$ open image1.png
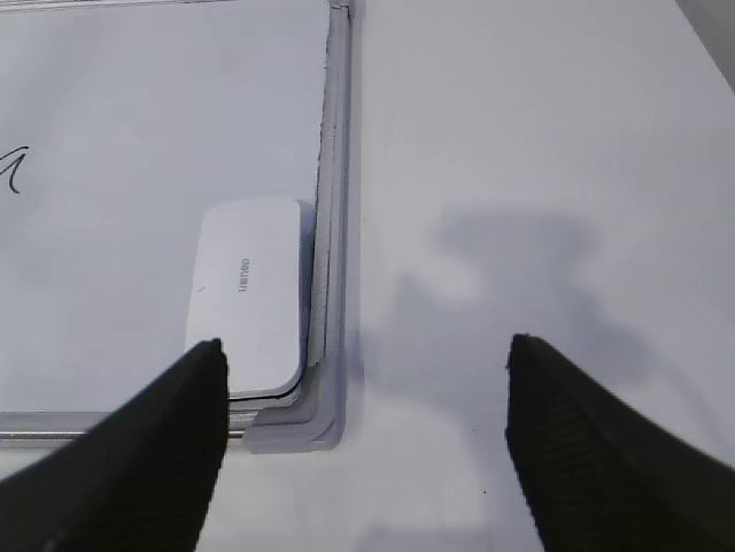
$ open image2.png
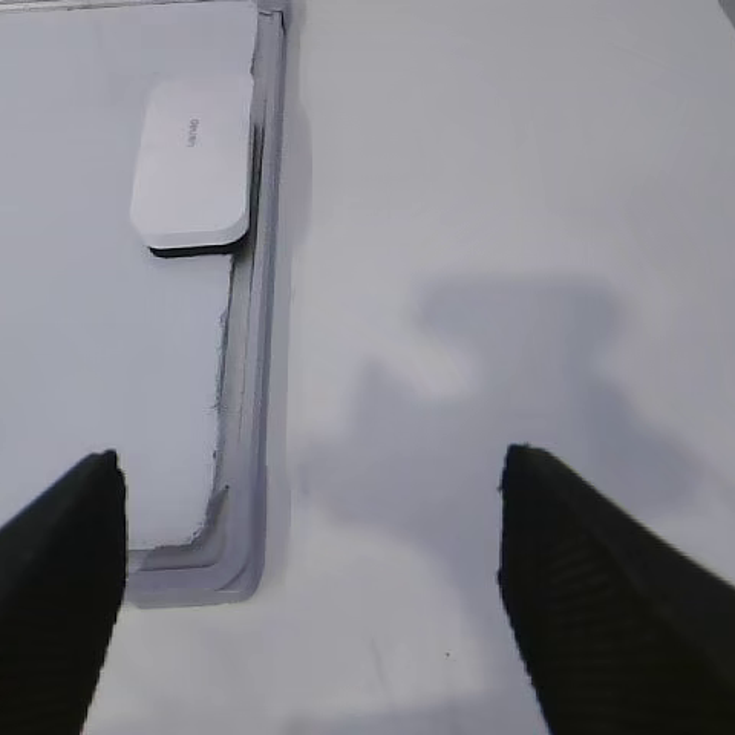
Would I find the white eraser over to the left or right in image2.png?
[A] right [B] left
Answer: B
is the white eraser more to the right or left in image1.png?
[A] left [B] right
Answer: A
